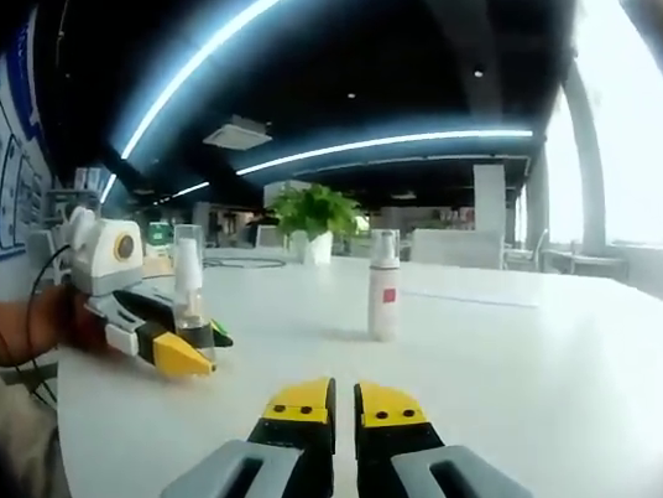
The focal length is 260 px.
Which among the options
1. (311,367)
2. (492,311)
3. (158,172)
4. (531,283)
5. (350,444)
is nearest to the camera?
(350,444)

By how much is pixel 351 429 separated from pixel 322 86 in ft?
10.691

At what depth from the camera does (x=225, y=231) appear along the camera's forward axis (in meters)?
4.783

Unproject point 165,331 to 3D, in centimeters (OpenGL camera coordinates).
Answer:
(-13.3, -6.3, -17.0)

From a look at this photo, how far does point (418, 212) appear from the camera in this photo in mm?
4928

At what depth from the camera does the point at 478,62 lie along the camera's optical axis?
1.888m

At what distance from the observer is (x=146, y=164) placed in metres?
4.164

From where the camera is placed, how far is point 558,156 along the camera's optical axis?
232.9 cm

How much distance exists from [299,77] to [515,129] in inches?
121.98

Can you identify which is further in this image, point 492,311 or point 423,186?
point 423,186

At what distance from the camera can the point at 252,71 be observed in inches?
92.24

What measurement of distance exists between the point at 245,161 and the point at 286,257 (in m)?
3.963

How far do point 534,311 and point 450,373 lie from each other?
0.960 feet

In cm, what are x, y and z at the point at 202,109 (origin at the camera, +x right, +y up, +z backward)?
(-181.4, 191.8, -293.7)

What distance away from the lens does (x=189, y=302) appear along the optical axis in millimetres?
180

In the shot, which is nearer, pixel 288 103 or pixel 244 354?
pixel 244 354

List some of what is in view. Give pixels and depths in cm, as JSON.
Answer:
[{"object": "green potted plant", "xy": [313, 217], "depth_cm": 93.6}, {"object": "pump bottle", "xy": [189, 283], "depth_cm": 18.0}, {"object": "bare bench", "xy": [538, 372], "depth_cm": 16.4}]

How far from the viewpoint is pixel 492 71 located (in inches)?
76.43
